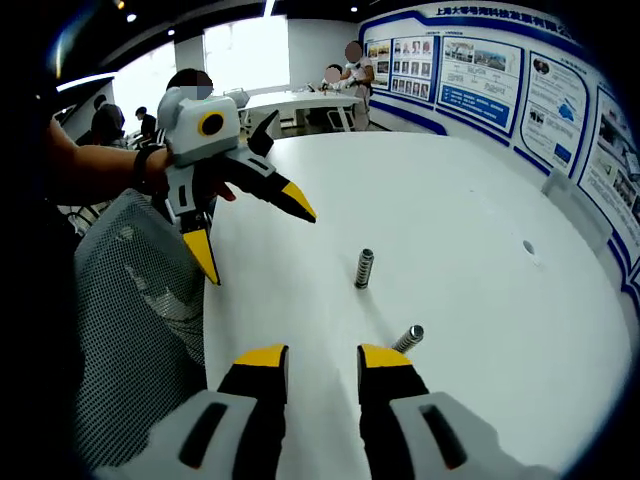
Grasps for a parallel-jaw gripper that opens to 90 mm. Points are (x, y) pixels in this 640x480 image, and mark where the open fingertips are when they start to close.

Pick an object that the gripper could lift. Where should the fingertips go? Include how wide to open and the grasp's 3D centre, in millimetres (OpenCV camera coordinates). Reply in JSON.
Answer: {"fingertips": [[352, 264], [376, 277]], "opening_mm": 32, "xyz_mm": [46, 27, 234]}

